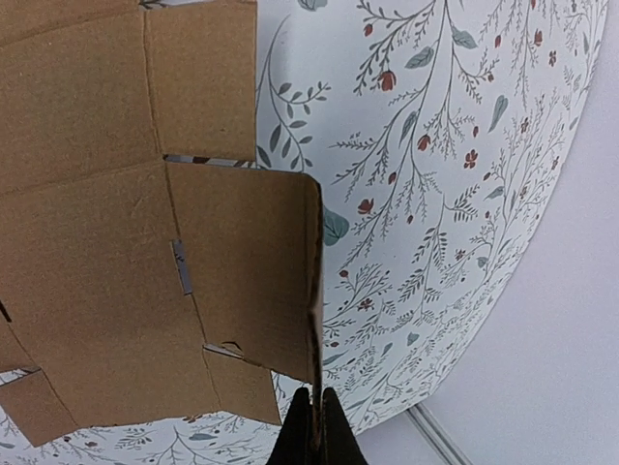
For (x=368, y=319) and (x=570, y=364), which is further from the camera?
(x=570, y=364)

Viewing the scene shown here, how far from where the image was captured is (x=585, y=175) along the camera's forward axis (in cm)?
31.4

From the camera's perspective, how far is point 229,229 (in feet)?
0.458

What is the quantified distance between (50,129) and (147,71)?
4.2cm

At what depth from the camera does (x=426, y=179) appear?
0.709 ft

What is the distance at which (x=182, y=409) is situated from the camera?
19.9 centimetres

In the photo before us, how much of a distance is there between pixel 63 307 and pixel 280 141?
0.440 feet

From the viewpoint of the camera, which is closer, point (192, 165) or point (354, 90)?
point (192, 165)

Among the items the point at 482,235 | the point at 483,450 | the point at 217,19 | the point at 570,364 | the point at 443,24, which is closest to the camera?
the point at 217,19

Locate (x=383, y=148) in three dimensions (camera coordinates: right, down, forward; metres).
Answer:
(0.042, -0.047, 0.184)

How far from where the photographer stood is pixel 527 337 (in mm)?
407

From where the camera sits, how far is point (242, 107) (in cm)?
12.4

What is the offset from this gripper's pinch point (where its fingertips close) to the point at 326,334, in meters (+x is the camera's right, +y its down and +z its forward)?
(0.011, 0.033, 0.169)

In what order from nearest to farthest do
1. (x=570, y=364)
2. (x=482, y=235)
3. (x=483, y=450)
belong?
(x=482, y=235) → (x=570, y=364) → (x=483, y=450)

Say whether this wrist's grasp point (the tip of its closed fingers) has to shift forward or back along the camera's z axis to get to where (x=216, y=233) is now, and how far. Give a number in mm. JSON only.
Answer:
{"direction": "forward", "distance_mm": 48}

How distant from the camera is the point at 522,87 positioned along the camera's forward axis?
0.708 feet

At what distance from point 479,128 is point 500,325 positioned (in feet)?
1.219

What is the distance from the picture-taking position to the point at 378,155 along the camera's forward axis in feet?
0.606

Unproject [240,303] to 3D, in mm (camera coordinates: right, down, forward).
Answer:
(-35, 36, 157)

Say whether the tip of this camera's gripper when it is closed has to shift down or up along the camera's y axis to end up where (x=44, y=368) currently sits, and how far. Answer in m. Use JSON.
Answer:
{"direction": "down", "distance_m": 0.024}

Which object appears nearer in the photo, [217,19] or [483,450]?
[217,19]

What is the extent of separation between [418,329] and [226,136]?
0.308m

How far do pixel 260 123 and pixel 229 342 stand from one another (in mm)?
116

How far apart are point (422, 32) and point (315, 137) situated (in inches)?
3.38

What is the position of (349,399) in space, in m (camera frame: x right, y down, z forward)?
(0.048, 0.211, 0.374)

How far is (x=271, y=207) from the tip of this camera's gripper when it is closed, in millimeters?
74

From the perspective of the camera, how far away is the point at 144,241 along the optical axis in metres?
0.132
